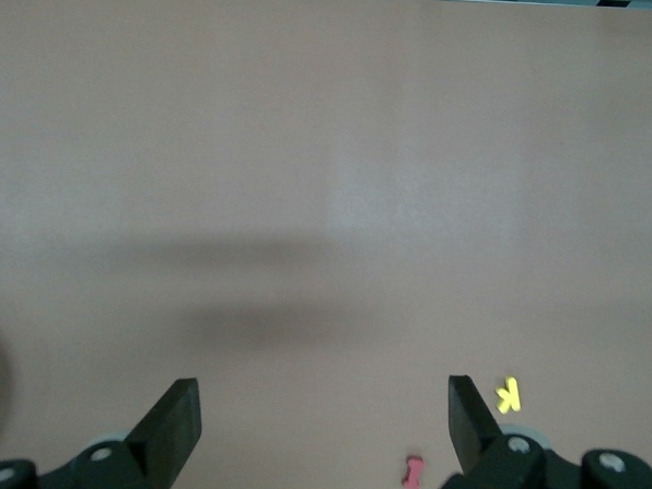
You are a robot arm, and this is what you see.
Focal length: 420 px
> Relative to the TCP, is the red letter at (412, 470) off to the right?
Yes.
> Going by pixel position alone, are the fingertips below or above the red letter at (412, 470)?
Above.
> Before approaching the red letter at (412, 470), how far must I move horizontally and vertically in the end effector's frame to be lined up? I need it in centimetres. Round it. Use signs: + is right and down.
(7, 21)
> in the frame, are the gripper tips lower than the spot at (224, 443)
No.
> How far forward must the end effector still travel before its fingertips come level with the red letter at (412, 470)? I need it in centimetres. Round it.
23
